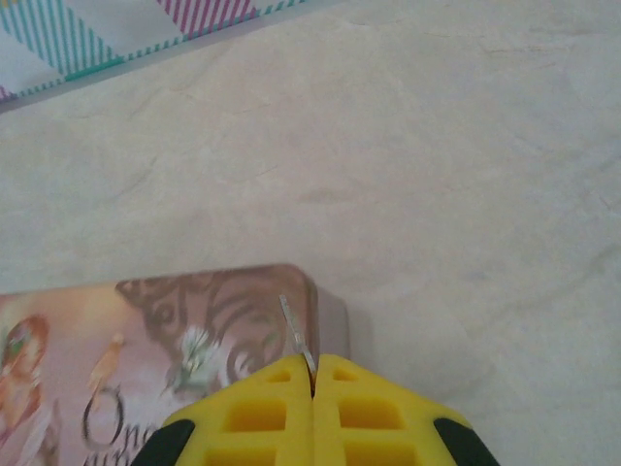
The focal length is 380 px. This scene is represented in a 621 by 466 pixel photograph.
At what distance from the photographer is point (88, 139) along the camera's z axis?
0.40m

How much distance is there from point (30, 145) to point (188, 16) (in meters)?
0.23

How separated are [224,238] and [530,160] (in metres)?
0.22

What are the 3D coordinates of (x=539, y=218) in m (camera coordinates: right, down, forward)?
(0.140, -0.009, 0.228)

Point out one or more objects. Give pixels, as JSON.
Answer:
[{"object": "key", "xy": [294, 330]}]

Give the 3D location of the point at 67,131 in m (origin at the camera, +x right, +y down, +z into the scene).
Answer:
(-0.261, -0.112, 0.413)

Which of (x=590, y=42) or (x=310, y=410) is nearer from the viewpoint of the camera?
(x=310, y=410)

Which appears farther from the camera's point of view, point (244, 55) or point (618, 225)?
point (244, 55)

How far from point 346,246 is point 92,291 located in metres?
0.16

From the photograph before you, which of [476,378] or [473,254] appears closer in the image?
[476,378]

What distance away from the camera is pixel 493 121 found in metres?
0.26

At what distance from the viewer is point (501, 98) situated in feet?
0.85

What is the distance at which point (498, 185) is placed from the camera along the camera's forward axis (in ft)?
0.79

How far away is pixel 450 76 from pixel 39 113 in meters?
0.45

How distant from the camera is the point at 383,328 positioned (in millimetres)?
238

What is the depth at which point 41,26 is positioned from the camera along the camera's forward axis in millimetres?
400

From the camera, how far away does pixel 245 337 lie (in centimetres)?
17.4

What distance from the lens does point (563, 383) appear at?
199 millimetres
